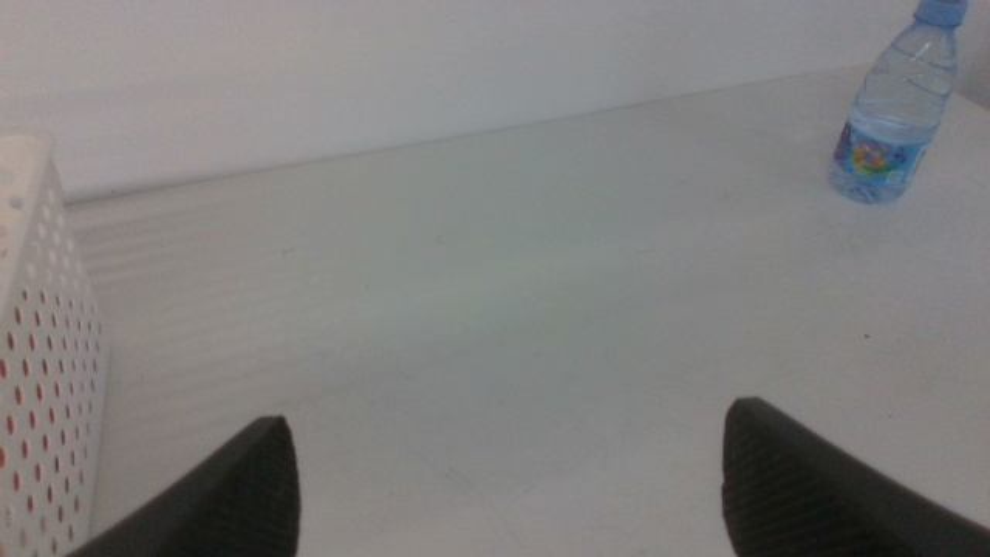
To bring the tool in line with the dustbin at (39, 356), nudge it left.
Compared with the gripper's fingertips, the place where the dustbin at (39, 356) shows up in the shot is higher.
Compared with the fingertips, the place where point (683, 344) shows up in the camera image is higher.
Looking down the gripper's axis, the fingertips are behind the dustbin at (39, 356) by 7.2 in.
